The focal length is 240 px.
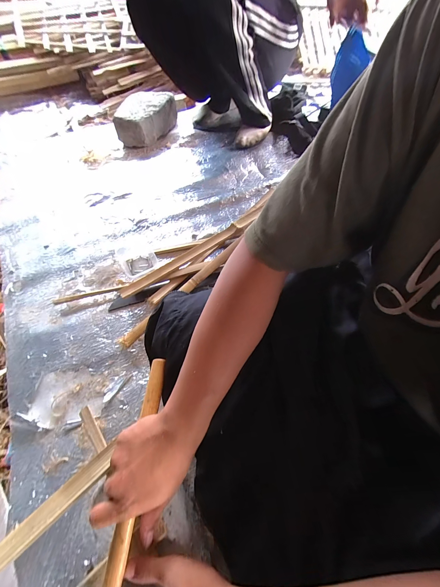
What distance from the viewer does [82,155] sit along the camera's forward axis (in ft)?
2.755

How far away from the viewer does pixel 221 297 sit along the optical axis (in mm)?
297

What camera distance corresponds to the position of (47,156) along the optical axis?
0.879m

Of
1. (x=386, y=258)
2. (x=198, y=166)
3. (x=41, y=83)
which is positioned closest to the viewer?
(x=386, y=258)

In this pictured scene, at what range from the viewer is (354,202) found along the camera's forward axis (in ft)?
0.743

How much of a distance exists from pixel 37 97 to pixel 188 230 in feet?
3.542

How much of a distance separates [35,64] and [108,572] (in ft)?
5.324

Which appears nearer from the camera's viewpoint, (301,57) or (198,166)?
(198,166)

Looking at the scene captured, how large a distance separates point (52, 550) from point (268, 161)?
3.372 feet

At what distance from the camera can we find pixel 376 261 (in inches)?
10.20

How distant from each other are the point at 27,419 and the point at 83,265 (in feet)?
1.163

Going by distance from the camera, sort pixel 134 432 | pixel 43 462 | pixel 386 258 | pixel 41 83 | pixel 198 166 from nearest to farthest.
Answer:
pixel 386 258 < pixel 134 432 < pixel 43 462 < pixel 198 166 < pixel 41 83

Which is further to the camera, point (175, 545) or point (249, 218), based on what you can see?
point (249, 218)

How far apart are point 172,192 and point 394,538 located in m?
0.813

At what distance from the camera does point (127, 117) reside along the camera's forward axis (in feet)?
2.644

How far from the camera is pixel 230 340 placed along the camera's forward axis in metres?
0.297

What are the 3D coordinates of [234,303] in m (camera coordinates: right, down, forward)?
(0.017, 0.012, 0.298)

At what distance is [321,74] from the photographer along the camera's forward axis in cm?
106.0

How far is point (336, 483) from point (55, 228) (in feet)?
2.694

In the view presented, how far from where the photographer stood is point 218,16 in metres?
0.610

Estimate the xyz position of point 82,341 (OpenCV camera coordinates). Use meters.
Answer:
(-0.298, 0.105, 0.526)

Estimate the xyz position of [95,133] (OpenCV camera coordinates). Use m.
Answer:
(-0.487, -0.623, 0.948)

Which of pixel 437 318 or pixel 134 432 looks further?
pixel 134 432
